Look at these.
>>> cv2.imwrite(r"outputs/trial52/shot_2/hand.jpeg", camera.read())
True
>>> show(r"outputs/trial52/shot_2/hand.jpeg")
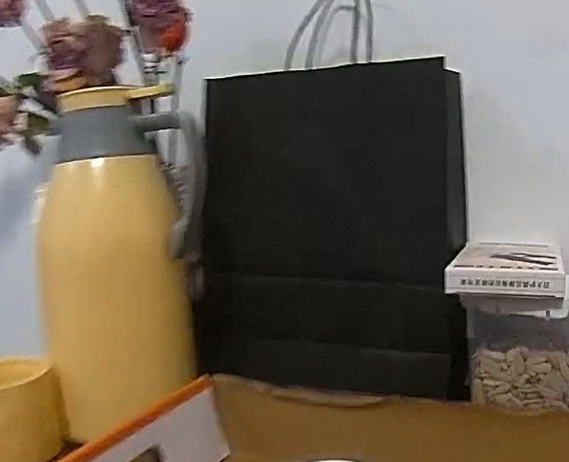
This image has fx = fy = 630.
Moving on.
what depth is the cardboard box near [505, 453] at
396 mm
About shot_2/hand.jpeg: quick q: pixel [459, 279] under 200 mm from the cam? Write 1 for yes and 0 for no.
0
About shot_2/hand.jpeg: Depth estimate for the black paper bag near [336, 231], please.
593 mm
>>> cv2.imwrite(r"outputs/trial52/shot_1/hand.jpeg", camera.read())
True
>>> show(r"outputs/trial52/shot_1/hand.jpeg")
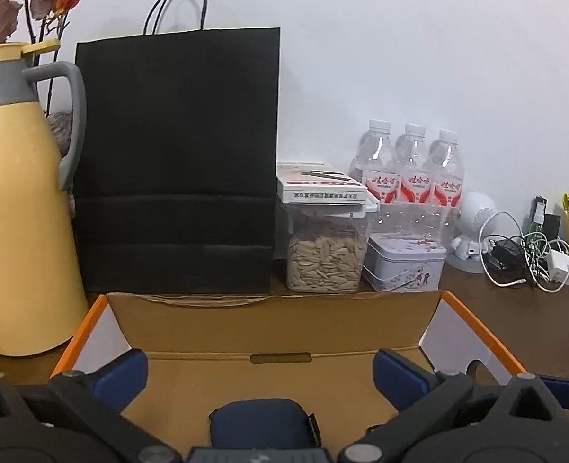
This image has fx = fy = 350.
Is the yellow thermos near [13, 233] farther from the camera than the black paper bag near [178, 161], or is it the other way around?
the black paper bag
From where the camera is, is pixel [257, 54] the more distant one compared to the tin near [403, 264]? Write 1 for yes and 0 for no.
0
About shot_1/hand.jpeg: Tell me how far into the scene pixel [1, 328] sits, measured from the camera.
259 mm
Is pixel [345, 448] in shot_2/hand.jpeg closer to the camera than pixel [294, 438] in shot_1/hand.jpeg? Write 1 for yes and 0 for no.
0
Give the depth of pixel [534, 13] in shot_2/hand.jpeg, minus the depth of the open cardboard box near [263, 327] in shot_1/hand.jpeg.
288 mm
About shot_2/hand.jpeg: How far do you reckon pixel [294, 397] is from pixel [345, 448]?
54 mm
